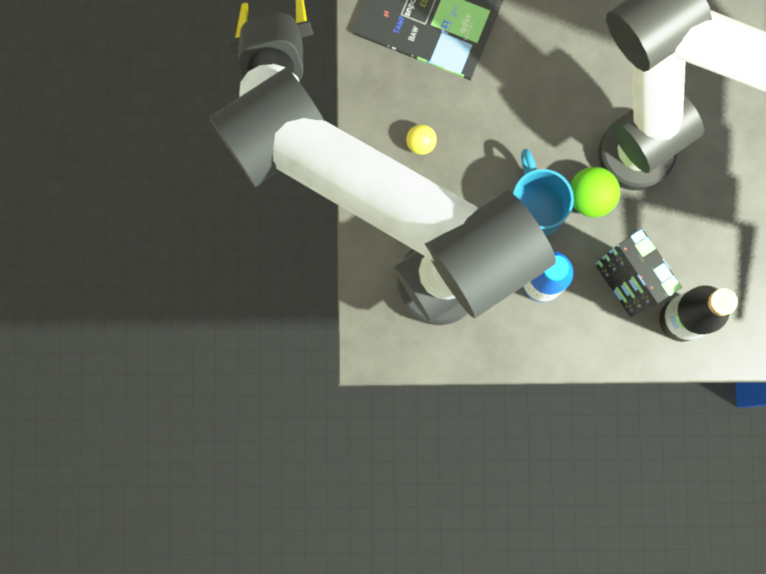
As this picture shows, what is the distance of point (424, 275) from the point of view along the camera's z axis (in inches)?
65.27

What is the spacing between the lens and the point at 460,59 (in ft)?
6.181

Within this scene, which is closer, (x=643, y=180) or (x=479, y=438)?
(x=643, y=180)

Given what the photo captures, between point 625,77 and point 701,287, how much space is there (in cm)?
34.3

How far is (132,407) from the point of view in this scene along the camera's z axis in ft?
9.116

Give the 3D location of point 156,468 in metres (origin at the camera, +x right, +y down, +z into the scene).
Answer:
(-0.449, 0.360, 2.765)

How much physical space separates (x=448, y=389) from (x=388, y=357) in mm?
952

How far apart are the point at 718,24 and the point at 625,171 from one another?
0.383 metres

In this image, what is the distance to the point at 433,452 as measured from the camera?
277.1cm

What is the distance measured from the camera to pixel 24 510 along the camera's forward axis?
2.754 metres

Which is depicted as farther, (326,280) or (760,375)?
(326,280)

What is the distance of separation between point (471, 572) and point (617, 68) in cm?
121.8

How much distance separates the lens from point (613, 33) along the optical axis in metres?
1.520

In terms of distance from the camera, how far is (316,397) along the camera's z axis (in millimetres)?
2782

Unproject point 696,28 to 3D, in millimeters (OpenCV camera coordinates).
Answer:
(333, -275, 1477)

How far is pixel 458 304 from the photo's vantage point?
5.977 feet

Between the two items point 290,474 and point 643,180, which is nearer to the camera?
point 643,180

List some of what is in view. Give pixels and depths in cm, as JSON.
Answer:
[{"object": "ball", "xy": [421, 139], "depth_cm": 184.2}]
